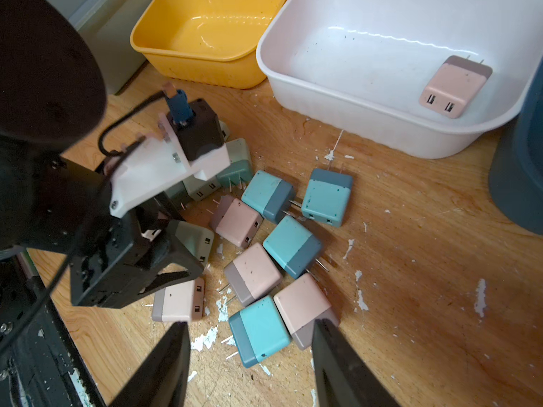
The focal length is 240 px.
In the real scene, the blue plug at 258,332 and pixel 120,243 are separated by 13.3 cm, point to point.
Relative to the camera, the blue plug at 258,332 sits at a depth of 21.2 cm.
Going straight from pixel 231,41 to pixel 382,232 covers 36.2 cm.
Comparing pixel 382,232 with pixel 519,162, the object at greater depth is pixel 382,232.
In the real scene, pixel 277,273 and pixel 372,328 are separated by 9.1 cm, point to point.
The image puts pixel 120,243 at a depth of 15.0 cm.
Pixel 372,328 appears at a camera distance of 22.0 cm.
